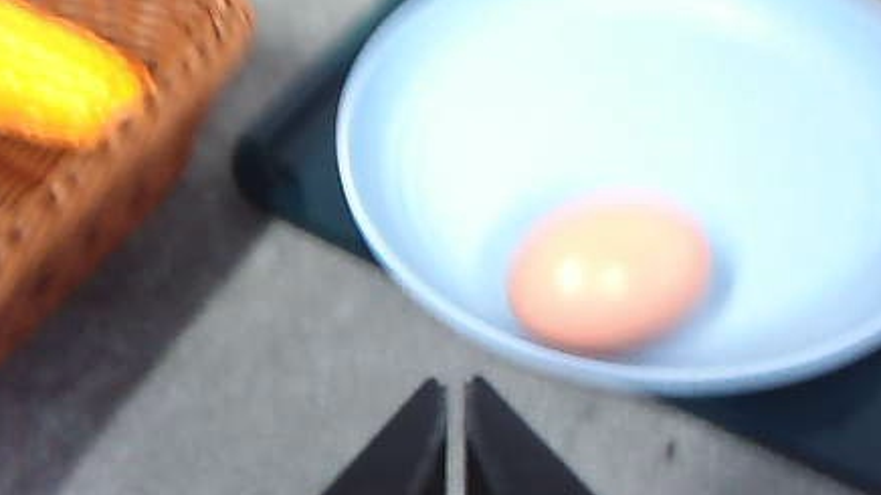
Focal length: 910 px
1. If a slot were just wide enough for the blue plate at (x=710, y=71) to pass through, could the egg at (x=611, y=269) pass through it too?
yes
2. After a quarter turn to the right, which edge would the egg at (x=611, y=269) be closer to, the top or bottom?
bottom
